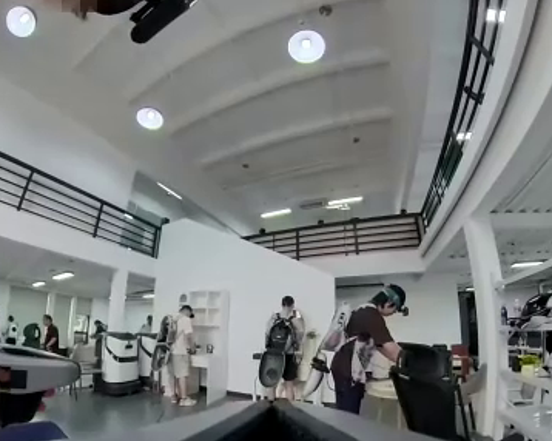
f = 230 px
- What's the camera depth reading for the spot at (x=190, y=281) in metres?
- roughly 4.35 m
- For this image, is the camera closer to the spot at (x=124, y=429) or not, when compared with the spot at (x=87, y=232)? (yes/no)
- yes
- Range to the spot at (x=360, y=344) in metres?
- roughly 1.51 m
